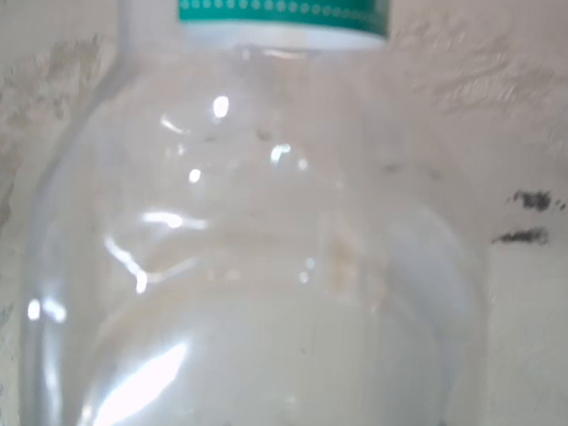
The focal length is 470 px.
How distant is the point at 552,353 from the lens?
236mm

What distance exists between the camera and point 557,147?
0.249 m

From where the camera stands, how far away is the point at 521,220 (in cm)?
25.0

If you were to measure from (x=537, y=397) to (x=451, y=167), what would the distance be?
4.15 inches

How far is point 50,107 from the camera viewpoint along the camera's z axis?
417mm

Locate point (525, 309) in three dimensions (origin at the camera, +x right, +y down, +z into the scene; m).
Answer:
(0.112, 0.040, 0.243)

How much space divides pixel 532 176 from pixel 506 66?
59 mm

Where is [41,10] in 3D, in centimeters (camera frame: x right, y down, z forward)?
(-25.9, -20.0, 45.7)

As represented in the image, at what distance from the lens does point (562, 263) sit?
0.241 m

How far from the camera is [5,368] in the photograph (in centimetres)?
37.0

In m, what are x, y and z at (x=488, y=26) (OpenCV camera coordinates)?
(0.116, -0.102, 0.271)

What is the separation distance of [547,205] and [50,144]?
0.378 metres

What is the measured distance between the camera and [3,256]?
1.308 ft

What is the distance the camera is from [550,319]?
0.239 meters

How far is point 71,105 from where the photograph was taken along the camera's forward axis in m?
0.404

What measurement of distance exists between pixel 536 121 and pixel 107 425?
0.247m
